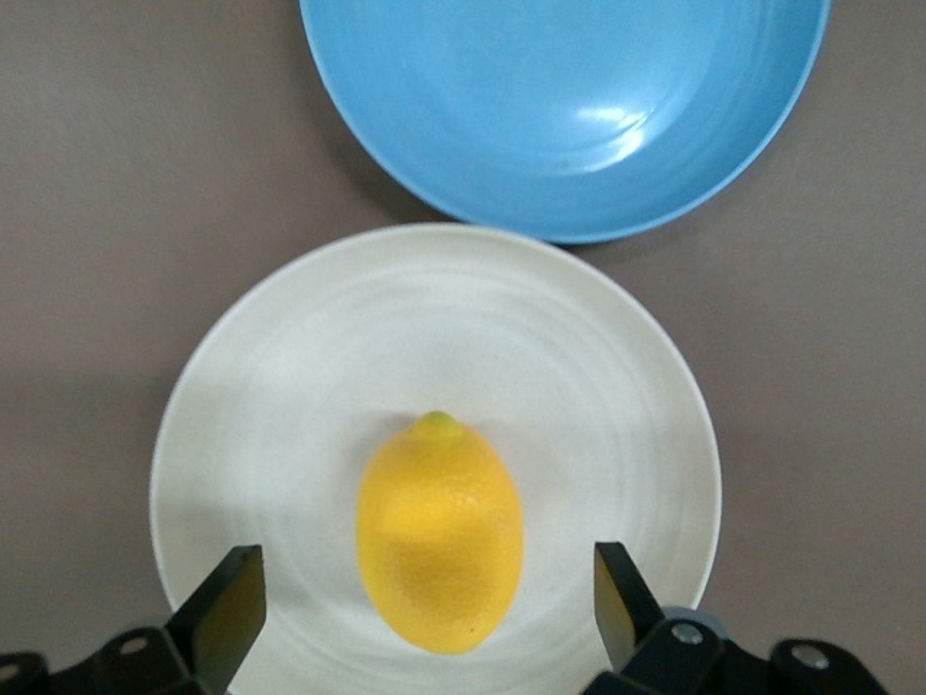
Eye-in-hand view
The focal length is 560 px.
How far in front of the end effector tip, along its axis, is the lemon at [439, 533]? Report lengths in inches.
0.9
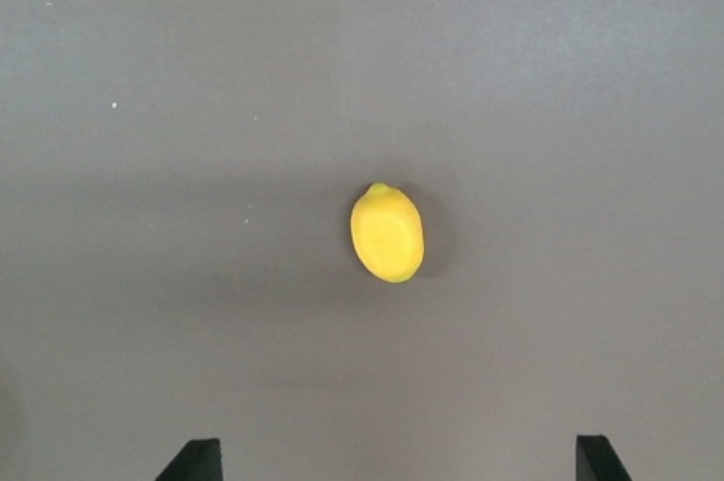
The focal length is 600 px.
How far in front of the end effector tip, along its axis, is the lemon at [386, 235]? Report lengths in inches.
14.0
